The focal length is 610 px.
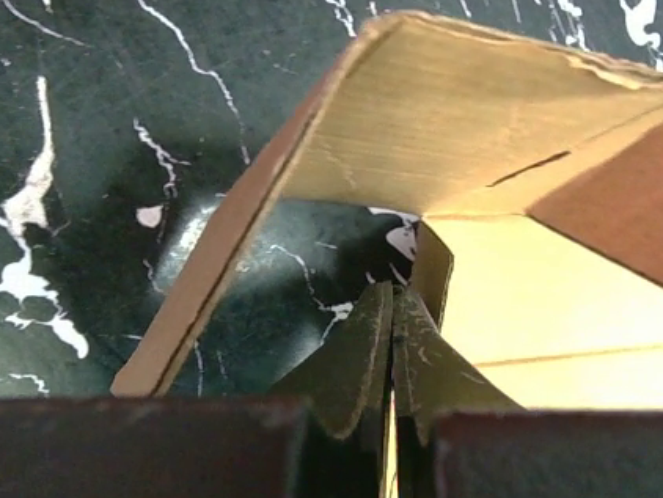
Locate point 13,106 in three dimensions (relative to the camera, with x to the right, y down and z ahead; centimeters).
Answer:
(-7.1, -3.2, 14.3)

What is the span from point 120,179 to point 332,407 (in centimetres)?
9.6

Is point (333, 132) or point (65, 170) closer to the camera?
point (333, 132)

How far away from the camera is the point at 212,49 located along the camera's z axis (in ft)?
0.521

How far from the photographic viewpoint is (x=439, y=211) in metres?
0.177

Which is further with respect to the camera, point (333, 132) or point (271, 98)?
point (271, 98)

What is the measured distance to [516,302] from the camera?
0.191 m

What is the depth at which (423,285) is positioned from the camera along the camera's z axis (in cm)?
17.9

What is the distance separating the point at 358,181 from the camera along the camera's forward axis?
6.10 inches

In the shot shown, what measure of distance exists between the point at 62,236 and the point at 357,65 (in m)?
0.086

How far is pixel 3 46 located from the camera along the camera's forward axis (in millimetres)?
142

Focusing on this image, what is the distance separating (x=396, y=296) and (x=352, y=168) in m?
0.032

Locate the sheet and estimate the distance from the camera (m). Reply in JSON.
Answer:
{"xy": [585, 313], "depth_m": 0.201}

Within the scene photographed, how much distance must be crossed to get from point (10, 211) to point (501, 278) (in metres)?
0.133

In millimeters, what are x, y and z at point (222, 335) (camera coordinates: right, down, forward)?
(-28, 22, 162)

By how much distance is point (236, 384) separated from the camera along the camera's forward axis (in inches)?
6.47

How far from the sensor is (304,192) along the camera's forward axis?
164mm

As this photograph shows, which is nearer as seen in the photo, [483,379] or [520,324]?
[483,379]
